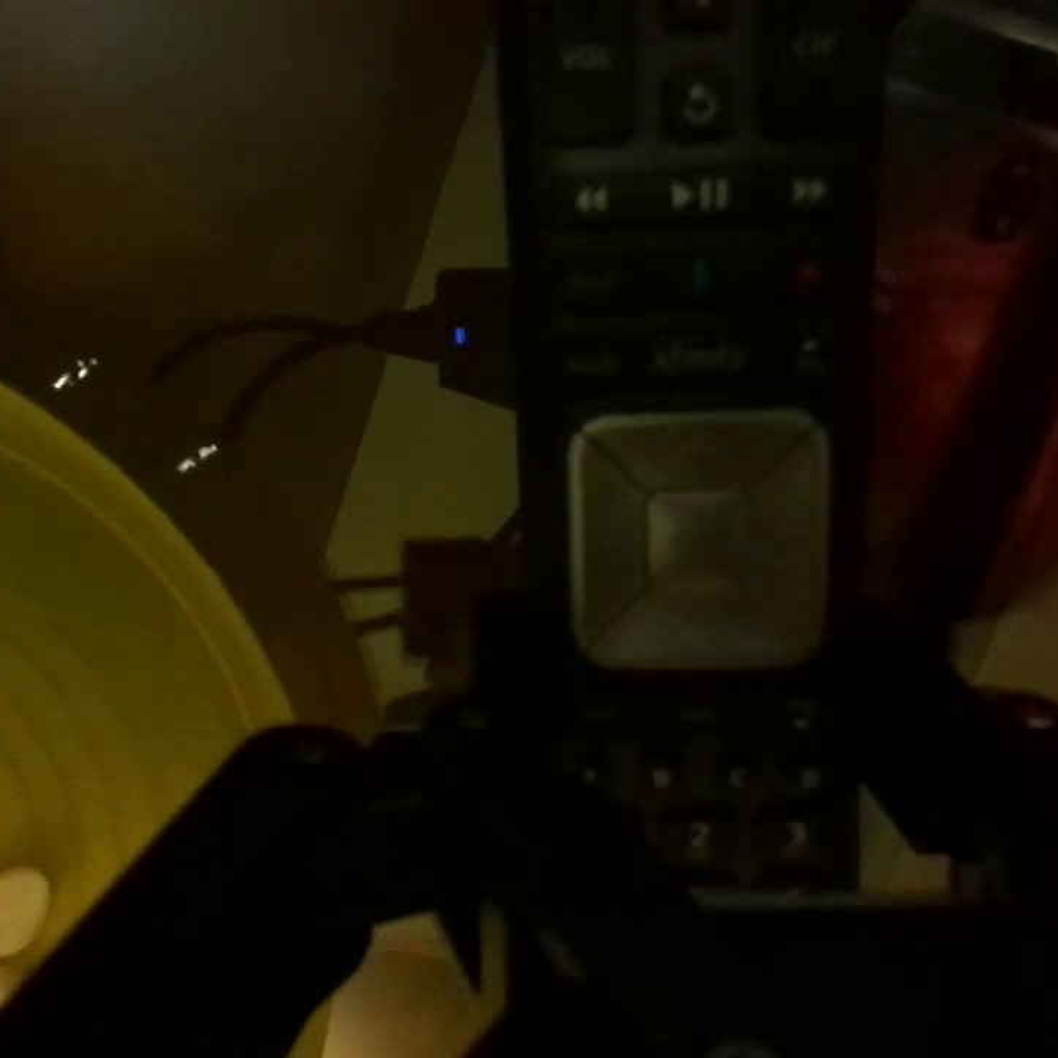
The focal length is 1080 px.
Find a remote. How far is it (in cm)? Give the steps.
Location: (686, 105)
Edge pixels: (520, 448), (864, 448)
Size in pixels = 864 - 520 = 344 px
True size ≈ 4.4 cm
Depth = focal length × true size / size in pixels = 1080 × 4.4 / 344 = 13.8 cm
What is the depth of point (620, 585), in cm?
14.4
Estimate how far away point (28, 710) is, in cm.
17.6
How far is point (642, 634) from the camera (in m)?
0.14
